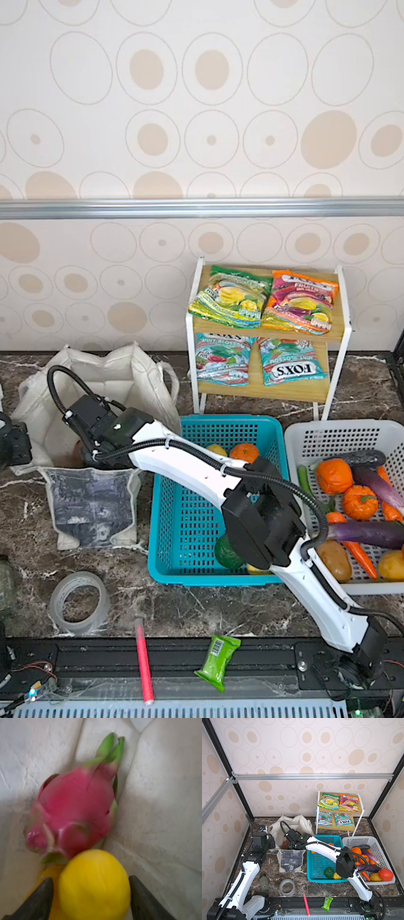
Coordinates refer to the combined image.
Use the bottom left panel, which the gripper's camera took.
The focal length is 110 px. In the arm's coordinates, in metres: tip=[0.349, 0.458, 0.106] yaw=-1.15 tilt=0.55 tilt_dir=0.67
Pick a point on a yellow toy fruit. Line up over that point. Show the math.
Yellow toy fruit: at (95, 892)
Going straight down, the gripper lands at: (89, 882)
Gap right in the picture ≈ 0.007 m
Gap up in the picture ≈ 0.003 m
Picture right, in the arm's axes = (cos(yaw), sin(yaw)) = (cos(-1.15), sin(-1.15)) = (0.408, -0.913)
Picture up, in the arm's axes = (-sin(yaw), cos(yaw)) = (0.913, 0.408)
Move = gap right × picture right + gap up × picture up = 0.007 × (0.408, -0.913) + 0.003 × (0.913, 0.408) = (0.006, -0.005) m
New position = tip + move = (0.349, 0.458) + (0.006, -0.005) = (0.355, 0.453) m
Length of the move = √(0.006² + (-0.005)²) = 0.008 m
Lined up to begin with (within 0.02 m)? 0.008 < 0.02, so yes
